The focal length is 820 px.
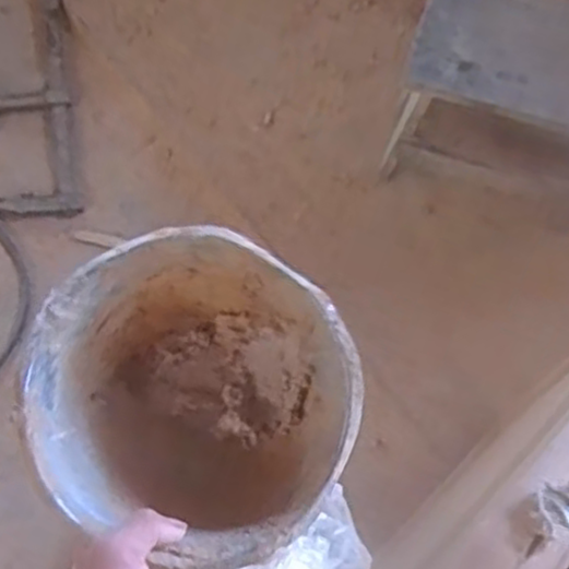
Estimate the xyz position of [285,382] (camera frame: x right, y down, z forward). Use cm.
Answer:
(0.1, 5.8, 47.8)

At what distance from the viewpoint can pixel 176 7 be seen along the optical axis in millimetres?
1632

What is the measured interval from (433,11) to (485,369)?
547mm

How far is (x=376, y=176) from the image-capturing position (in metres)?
1.47

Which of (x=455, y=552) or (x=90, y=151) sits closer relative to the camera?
(x=455, y=552)

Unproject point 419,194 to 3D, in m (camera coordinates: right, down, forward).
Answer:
(0.229, -0.149, 1.465)

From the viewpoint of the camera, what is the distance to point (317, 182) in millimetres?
1476

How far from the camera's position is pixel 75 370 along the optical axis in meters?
0.46

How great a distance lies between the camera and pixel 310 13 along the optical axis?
1614mm

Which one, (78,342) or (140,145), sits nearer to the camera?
(78,342)

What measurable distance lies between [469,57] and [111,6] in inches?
28.20

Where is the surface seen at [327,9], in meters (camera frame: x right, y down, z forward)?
(0.074, -0.508, 1.618)

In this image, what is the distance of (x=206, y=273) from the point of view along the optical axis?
0.47 metres

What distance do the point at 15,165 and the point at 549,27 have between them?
0.90 metres

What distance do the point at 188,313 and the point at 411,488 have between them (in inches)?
34.23

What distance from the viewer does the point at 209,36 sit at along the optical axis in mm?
1609

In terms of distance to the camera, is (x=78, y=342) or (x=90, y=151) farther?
(x=90, y=151)

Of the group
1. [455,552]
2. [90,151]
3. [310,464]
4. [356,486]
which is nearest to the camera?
[310,464]

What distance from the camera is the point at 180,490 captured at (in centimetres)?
46.5

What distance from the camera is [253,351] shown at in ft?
1.60

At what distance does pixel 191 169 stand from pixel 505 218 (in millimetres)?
543

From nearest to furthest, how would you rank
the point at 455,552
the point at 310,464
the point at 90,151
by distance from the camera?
the point at 310,464
the point at 455,552
the point at 90,151

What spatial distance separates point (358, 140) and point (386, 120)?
58 millimetres
